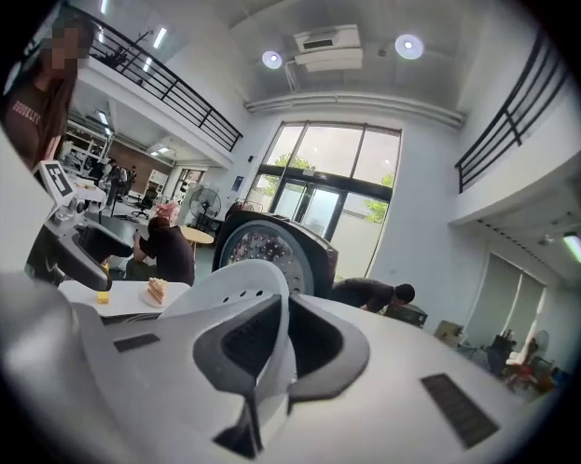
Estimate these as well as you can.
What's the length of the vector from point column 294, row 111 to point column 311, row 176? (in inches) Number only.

92.9

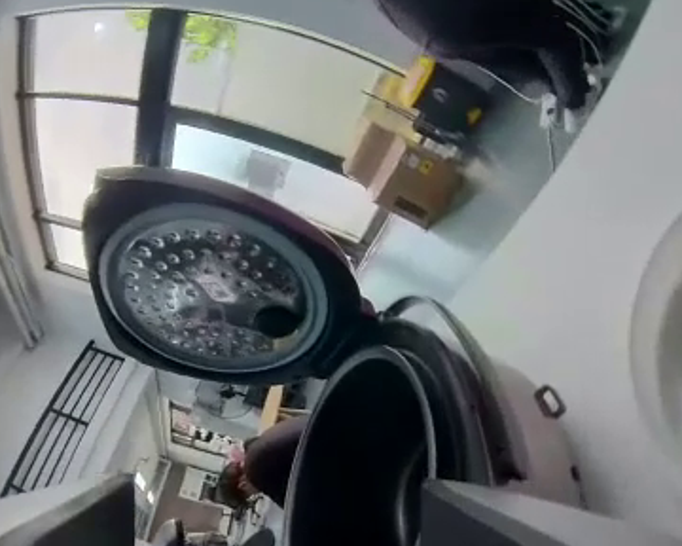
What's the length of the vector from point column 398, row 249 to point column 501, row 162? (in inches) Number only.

46.1

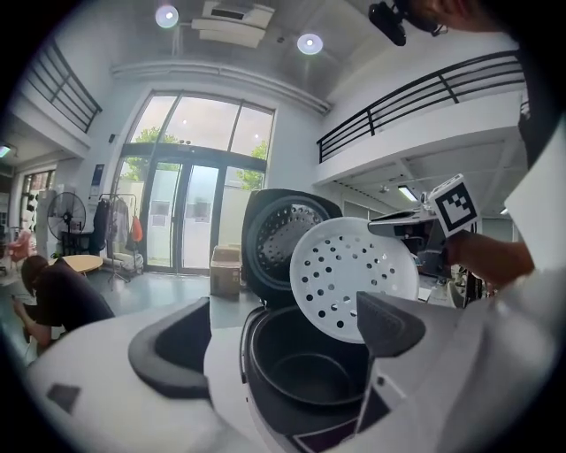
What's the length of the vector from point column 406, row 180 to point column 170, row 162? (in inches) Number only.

205.6

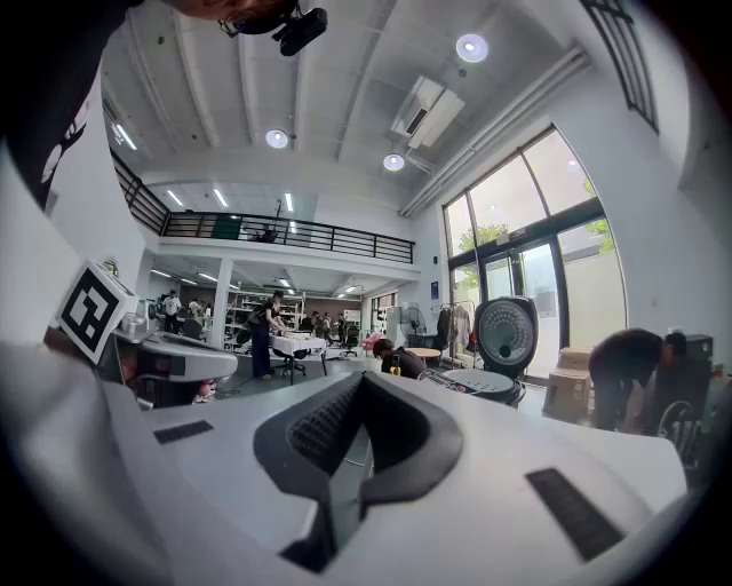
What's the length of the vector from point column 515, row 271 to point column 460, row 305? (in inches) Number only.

52.1

